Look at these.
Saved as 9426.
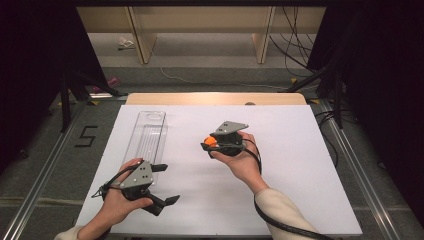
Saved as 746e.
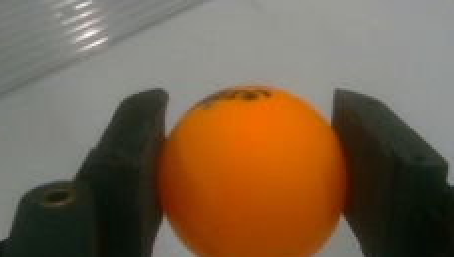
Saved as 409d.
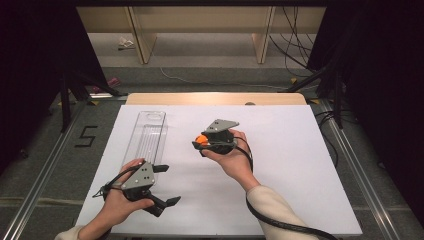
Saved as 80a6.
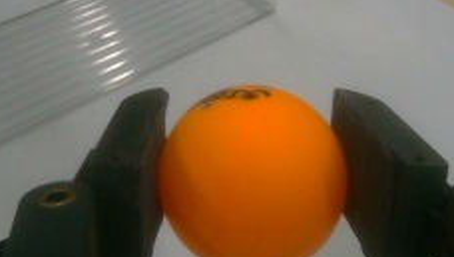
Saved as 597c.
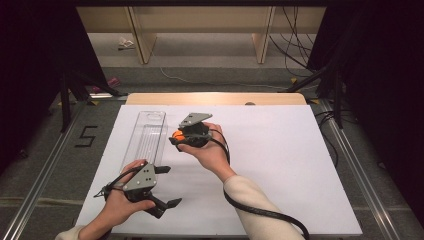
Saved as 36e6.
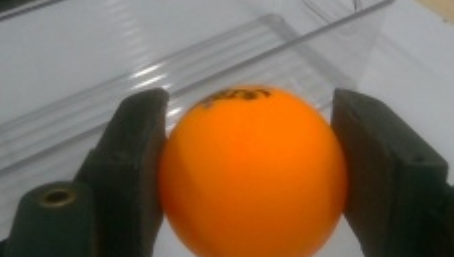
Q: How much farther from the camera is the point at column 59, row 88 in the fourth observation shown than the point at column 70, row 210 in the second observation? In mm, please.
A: 181
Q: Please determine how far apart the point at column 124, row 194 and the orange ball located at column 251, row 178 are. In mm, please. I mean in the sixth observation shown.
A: 21
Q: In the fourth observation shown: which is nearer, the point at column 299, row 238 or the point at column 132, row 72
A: point at column 299, row 238
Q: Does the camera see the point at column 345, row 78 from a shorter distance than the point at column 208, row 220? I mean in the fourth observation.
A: Nope
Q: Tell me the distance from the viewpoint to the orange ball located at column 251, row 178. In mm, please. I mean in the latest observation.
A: 75
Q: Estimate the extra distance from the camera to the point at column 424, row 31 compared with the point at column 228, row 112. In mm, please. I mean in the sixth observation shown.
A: 247
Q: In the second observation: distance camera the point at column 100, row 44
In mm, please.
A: 275
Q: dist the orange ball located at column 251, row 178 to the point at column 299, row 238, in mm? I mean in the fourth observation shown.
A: 14
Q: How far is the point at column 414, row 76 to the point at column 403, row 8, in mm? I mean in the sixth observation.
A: 75
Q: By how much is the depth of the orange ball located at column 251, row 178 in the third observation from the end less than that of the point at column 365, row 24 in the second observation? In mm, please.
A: 227
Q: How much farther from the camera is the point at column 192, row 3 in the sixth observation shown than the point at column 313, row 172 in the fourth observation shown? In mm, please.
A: 201
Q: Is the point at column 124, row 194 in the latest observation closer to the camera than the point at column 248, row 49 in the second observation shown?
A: Yep
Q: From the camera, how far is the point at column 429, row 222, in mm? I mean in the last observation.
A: 72
